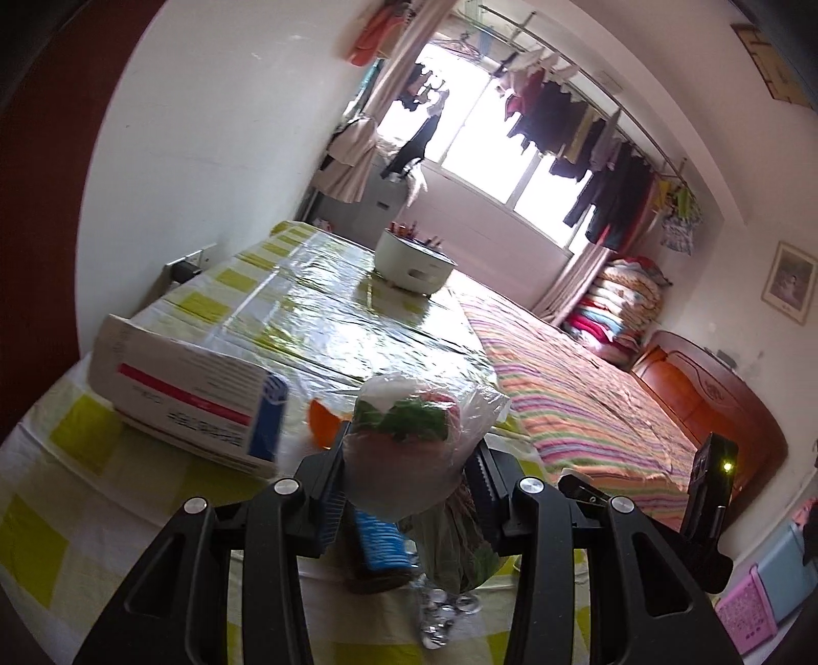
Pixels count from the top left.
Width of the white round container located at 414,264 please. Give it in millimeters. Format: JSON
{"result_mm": 123}
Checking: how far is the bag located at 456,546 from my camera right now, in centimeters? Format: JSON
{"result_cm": 9.8}
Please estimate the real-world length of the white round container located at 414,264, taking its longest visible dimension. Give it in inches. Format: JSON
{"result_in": 8.2}
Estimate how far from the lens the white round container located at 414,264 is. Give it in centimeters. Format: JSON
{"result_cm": 77.0}
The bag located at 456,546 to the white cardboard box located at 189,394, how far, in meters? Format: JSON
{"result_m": 0.181}
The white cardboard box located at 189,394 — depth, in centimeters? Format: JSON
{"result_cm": 16.8}
